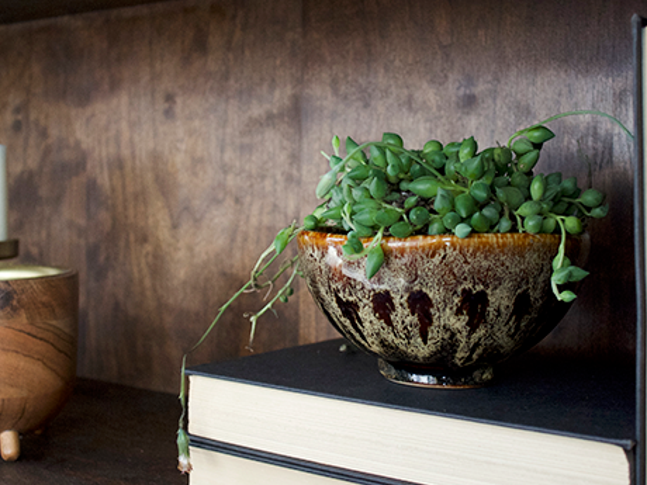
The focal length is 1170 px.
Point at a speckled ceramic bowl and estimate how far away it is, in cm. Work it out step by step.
Pixel: (440, 301)
Edge pixels: (314, 295), (570, 304)
Apparent size = sqrt((570 - 314)^2 + (304 - 295)^2) = 256 px
Real size ≈ 11.1 cm
Depth = focal length * real size / apparent size = 1170 * 11.1 / 256 = 50.7 cm
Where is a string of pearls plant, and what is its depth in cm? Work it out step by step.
Pixel: (422, 207)
Edge pixels: (186, 354), (629, 135)
Apparent size = sqrt((629 - 186)^2 + (354 - 135)^2) = 494 px
Real size ≈ 21.7 cm
Depth = focal length * real size / apparent size = 1170 * 21.7 / 494 = 51.4 cm
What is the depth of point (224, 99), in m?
0.770
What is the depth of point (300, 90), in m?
0.733
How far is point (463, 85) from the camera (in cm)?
66.4
